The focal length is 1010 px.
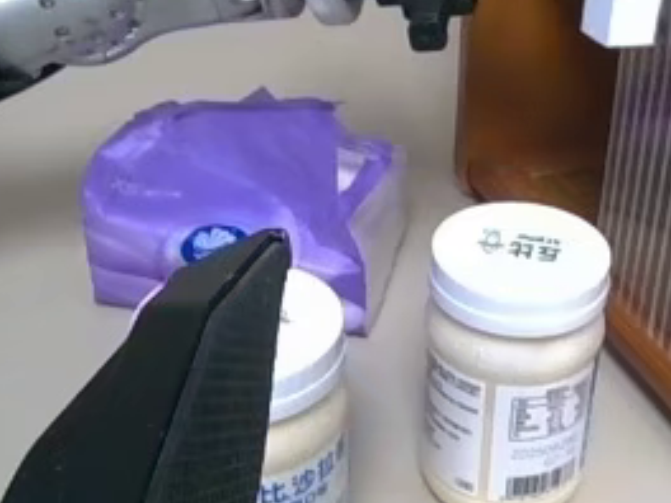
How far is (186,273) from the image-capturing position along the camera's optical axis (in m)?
0.098

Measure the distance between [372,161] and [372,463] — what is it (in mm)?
121

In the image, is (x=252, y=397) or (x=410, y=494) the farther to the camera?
(x=410, y=494)

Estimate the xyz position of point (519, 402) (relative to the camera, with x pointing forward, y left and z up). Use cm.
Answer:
(30.1, -5.5, -4.5)

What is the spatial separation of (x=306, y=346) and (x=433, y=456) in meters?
0.079

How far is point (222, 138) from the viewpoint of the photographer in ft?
1.303

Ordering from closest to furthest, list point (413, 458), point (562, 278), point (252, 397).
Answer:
point (252, 397) < point (562, 278) < point (413, 458)

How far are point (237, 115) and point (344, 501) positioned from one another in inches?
6.53

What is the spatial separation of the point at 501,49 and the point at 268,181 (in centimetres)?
11.8

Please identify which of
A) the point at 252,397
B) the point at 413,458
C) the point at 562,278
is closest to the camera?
the point at 252,397

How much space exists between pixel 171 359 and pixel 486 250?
22.5 cm

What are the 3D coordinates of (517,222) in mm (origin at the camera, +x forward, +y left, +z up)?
(312, -57, 9)

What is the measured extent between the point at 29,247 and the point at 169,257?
0.094 metres

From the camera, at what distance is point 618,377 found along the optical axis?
38.1 centimetres

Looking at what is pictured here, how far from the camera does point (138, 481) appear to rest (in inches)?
2.90

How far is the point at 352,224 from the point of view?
38.8 centimetres

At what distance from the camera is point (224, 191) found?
39.0 centimetres

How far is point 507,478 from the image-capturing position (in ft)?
1.036

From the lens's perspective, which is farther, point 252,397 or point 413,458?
point 413,458

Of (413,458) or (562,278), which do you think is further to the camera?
(413,458)

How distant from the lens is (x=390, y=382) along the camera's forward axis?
1.270ft

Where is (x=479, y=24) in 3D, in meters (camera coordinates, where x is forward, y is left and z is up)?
(0.416, -0.060, 0.095)

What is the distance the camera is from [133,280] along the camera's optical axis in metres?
0.406
